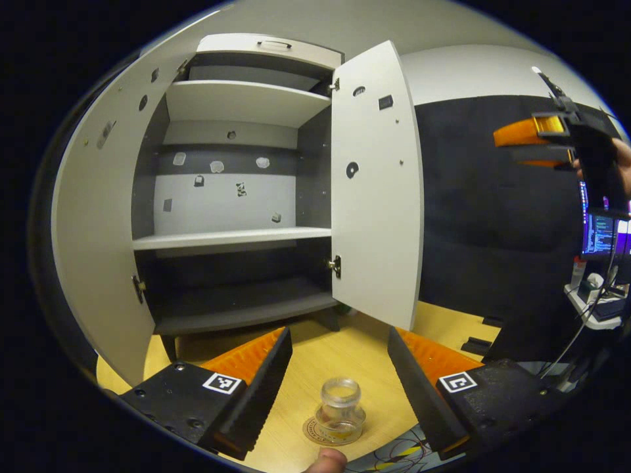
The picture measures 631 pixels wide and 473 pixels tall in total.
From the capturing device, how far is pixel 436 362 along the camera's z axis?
0.081 m

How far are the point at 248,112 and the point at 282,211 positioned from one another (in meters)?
0.411

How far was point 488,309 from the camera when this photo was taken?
0.894 meters

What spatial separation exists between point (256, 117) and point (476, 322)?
103.5cm

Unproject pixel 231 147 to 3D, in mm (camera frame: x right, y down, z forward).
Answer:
(-288, -333, 604)

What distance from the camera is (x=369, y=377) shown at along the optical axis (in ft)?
1.120

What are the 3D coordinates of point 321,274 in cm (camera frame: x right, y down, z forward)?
(1.6, 12.3, 58.2)

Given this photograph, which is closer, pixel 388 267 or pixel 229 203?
pixel 388 267

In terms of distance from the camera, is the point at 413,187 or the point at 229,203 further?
the point at 229,203

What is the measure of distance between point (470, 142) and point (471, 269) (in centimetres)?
89.0

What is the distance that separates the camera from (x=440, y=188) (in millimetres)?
1011

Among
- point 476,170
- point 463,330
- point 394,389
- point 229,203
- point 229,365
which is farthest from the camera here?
point 476,170

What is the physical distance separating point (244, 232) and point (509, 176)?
1.314 m

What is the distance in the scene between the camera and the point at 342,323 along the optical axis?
23.23 inches

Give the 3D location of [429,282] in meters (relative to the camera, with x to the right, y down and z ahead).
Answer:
(0.683, 0.320, 1.107)

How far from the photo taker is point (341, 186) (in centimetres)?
46.7

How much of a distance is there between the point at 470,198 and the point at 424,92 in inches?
39.16

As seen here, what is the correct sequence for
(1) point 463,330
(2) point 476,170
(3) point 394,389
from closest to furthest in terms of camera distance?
1. (3) point 394,389
2. (1) point 463,330
3. (2) point 476,170

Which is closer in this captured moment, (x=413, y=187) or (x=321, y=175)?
(x=413, y=187)

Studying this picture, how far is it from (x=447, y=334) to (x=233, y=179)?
32.76 inches

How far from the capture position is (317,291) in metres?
0.578

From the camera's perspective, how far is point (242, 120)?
60.2cm

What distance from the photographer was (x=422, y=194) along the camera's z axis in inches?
11.69
